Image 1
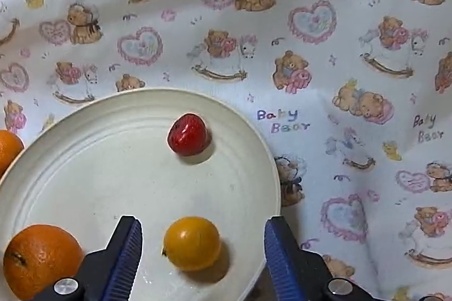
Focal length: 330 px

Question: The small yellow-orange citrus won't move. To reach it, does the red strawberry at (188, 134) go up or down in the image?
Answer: Down.

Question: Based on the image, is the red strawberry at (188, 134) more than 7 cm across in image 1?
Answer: No.

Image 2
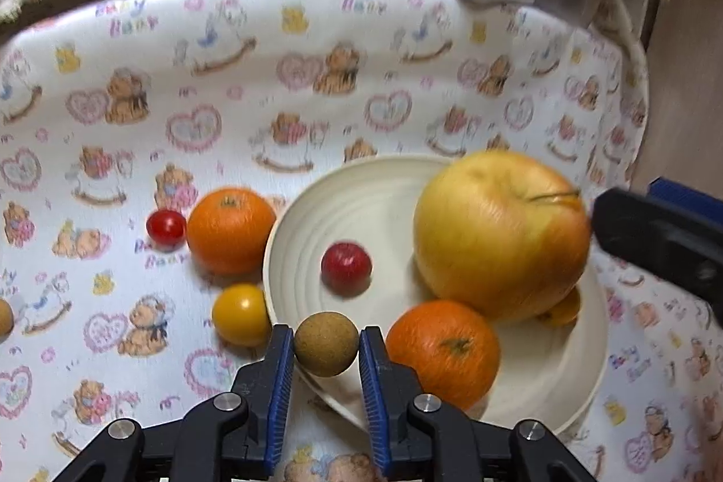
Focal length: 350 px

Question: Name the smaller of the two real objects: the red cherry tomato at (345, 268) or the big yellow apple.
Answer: The red cherry tomato.

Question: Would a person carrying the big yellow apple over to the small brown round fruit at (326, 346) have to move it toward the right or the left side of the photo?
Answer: Left.

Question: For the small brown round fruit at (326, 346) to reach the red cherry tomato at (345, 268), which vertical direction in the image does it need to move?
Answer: Up.

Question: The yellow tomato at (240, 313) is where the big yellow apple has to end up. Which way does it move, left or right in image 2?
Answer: Left.

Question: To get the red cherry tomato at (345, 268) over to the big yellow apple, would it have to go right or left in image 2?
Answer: Right.

